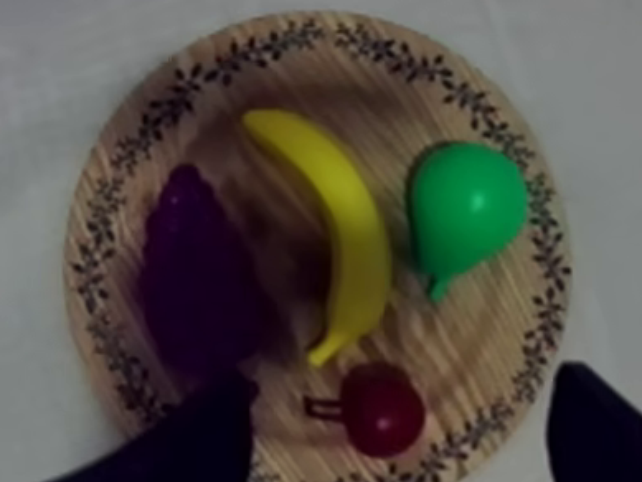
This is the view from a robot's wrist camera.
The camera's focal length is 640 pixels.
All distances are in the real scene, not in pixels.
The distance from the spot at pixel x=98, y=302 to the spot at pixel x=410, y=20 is 0.253m.
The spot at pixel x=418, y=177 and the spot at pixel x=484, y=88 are 0.083m apart.
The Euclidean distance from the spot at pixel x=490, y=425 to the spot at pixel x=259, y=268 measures 0.169m.
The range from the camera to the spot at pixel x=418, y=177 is 0.352m.
